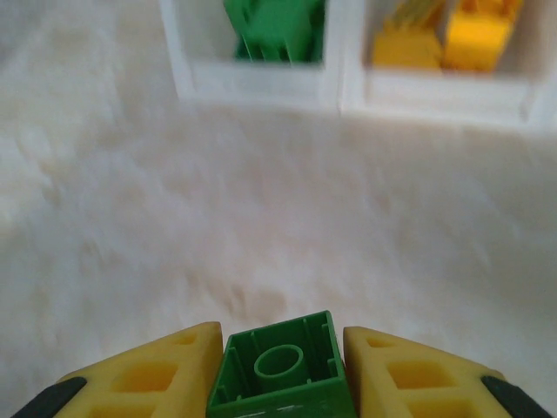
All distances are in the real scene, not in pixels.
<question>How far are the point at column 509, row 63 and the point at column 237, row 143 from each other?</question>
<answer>0.196m</answer>
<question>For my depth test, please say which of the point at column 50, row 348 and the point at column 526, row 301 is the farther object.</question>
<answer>the point at column 50, row 348</answer>
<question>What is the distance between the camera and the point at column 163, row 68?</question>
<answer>0.305m</answer>
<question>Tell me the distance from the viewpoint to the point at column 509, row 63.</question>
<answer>0.226m</answer>
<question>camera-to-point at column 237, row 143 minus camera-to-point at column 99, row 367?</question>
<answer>0.200m</answer>
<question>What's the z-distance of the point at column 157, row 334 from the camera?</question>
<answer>0.237m</answer>
